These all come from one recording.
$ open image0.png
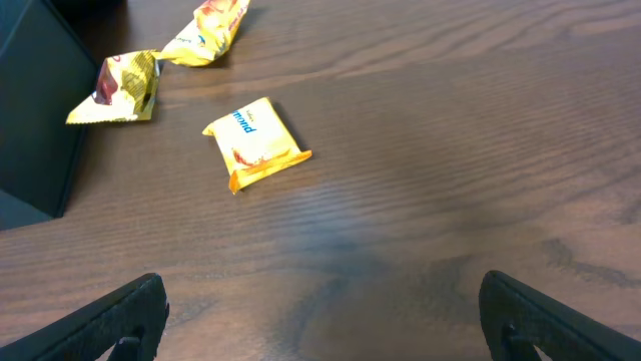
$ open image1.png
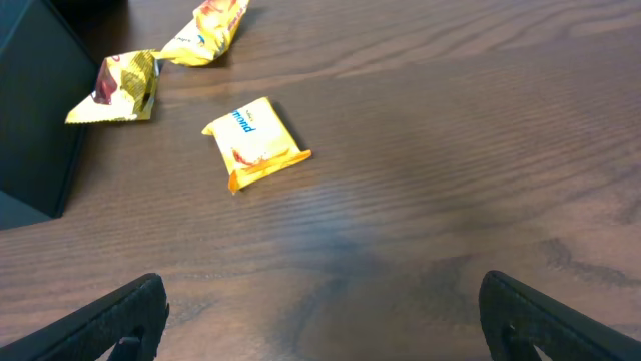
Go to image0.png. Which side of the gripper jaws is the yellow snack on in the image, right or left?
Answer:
left
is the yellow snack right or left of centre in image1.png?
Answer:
left
